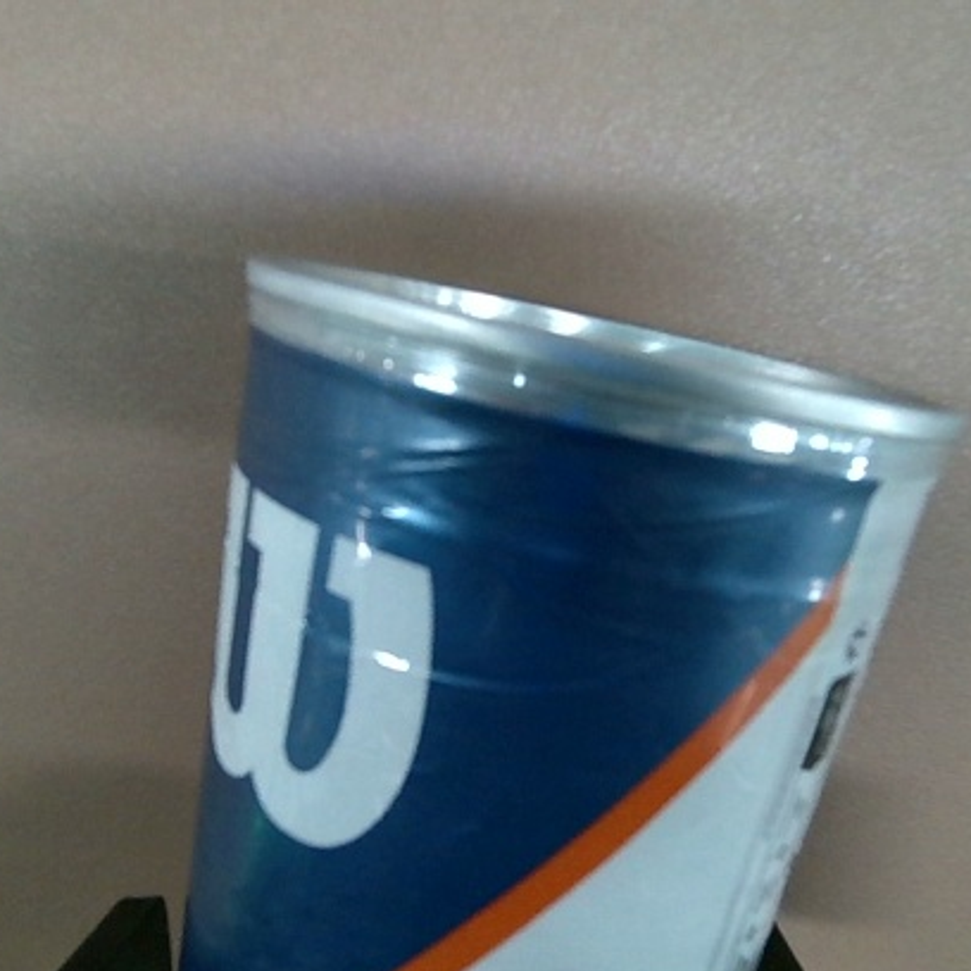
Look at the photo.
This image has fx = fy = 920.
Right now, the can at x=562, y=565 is ten centimetres from the gripper tips.
